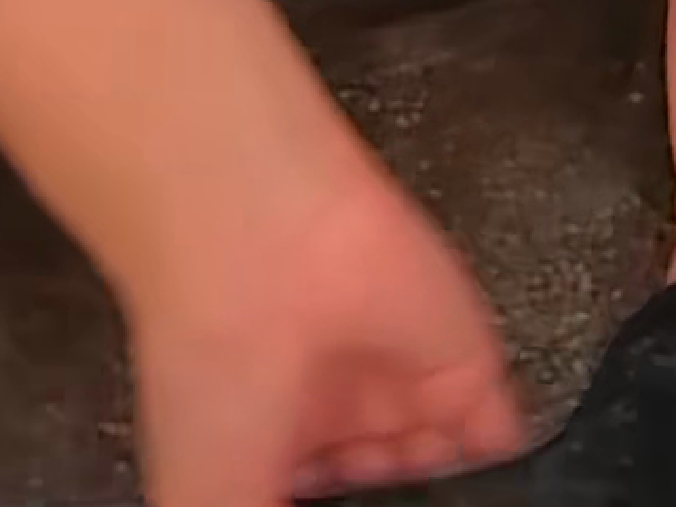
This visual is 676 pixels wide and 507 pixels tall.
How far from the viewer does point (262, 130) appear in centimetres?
24.6

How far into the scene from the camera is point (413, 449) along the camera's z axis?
0.320 meters

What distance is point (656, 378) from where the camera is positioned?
0.284 m

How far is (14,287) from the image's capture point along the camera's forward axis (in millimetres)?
547

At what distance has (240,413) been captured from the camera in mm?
259

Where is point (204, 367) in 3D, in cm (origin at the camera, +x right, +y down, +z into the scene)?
(-2.6, 2.2, 25.4)

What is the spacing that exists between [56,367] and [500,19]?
0.239 meters

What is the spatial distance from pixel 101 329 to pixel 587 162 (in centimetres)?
21.5

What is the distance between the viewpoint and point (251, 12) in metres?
0.248

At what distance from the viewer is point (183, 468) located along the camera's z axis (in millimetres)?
265

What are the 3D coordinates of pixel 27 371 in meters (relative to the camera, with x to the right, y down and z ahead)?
(-0.126, 0.048, 0.537)

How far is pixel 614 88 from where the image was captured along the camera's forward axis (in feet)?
1.891

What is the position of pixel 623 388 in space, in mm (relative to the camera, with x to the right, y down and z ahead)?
(62, 29, 288)

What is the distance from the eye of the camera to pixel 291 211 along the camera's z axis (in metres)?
0.249
